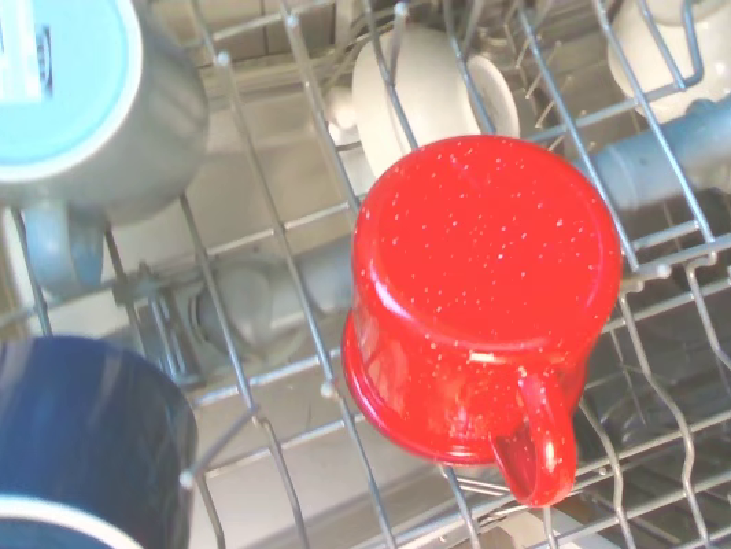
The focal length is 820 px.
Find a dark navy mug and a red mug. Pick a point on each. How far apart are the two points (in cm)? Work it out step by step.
Dark navy mug: pixel (91, 431), depth ≈ 23.5 cm
Red mug: pixel (487, 250), depth ≈ 23.3 cm
Gap in the image plane ≈ 12.4 cm
Depth gap = 23.5 - 23.3 = 0.2 cm
Straight-line distance = sqrt(gap in the image plane^2 + depth gap^2) = sqrt(12.4^2 + 0.2^2) = 12.4 cm
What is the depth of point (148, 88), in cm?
24.8
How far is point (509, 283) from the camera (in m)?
0.230
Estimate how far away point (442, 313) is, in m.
0.225
